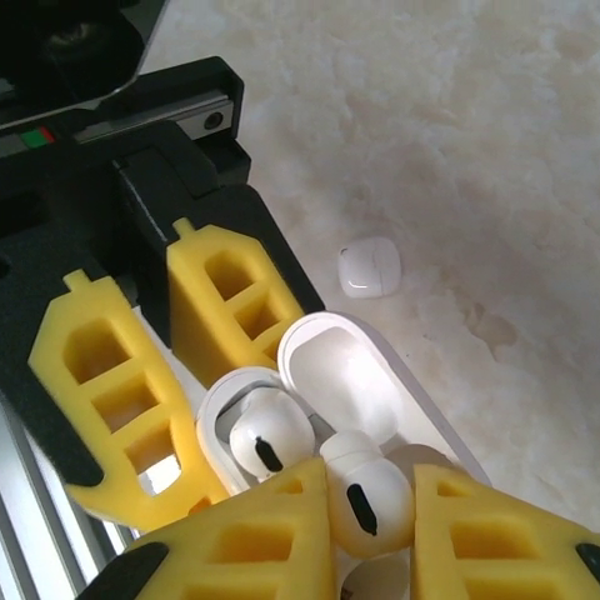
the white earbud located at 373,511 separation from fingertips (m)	0.019
